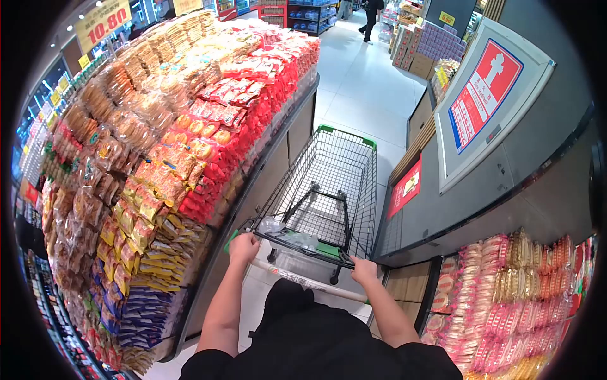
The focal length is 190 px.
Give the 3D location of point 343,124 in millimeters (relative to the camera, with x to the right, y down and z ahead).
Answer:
(418, -761, 2195)

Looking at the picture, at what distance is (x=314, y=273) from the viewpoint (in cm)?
140.1

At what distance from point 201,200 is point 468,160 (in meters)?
0.999

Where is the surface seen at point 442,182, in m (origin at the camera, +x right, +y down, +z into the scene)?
(0.619, -0.025, 0.739)

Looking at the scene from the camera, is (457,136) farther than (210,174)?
Yes

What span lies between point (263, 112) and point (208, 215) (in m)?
0.491

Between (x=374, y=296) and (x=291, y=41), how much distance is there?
143.4 cm

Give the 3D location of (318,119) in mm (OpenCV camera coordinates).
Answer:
(123, -827, 2224)

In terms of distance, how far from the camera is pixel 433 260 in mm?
842

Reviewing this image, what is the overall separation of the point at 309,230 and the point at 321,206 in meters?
0.176

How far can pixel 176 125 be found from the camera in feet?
1.903

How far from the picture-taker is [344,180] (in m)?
1.239

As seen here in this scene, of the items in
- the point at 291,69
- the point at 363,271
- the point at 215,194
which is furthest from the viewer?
the point at 291,69

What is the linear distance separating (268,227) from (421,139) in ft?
3.733

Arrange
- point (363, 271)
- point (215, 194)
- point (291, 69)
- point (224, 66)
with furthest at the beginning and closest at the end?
point (291, 69) → point (224, 66) → point (215, 194) → point (363, 271)

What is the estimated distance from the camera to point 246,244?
1.845 feet

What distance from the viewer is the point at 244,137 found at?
0.679 meters

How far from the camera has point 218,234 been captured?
2.727ft

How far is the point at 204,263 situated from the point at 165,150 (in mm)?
528

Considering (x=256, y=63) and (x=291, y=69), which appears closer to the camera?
(x=256, y=63)

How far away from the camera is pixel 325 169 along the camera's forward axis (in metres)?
1.256

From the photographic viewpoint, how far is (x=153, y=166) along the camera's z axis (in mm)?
486

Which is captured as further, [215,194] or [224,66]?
[224,66]
